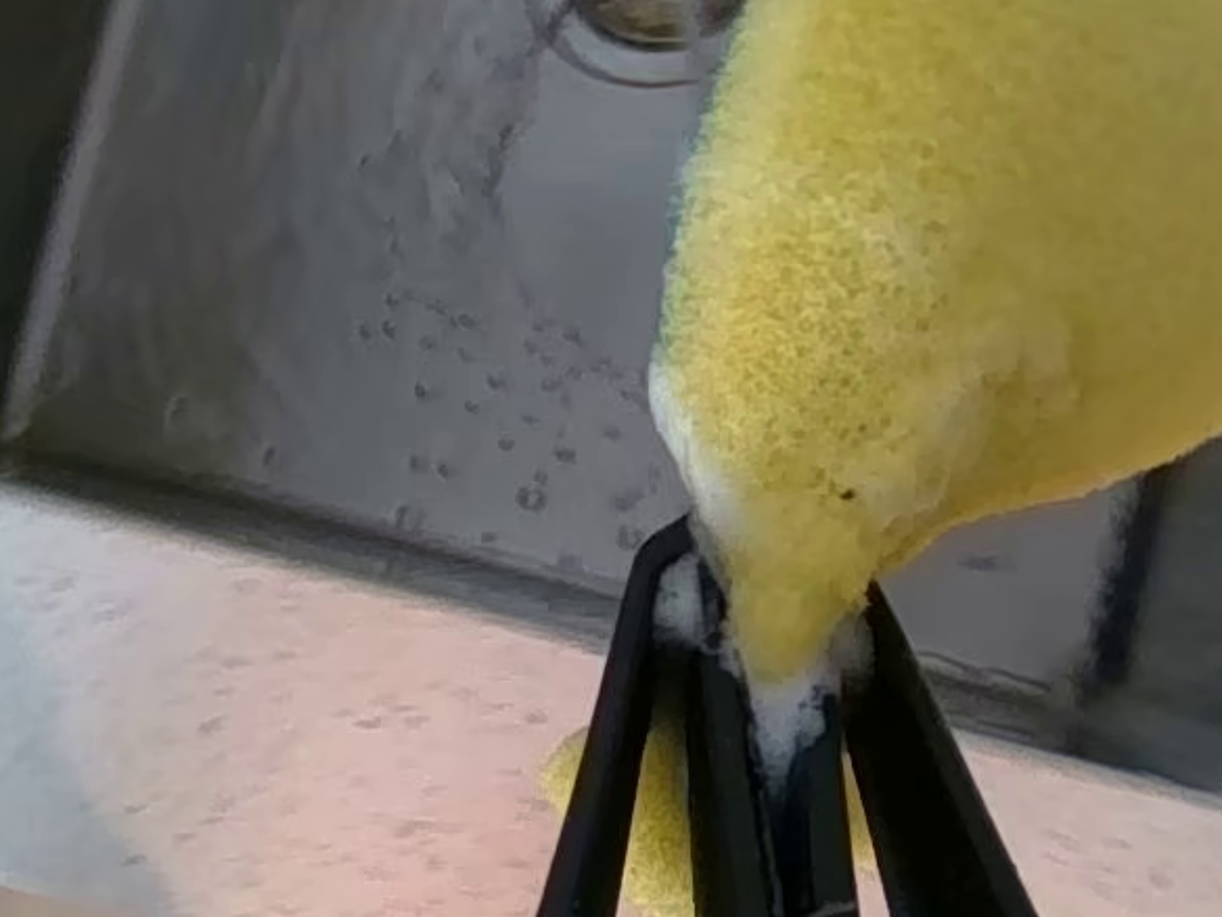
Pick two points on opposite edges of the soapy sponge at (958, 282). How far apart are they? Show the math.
Real size ≈ 4.7 cm
Edge pixels: (745, 5), (1114, 485)
Size in the image = √((1114 − 745)² + (485 − 5)²) = 605 px
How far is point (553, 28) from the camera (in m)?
0.58
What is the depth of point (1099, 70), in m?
0.10
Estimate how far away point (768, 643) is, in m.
0.10
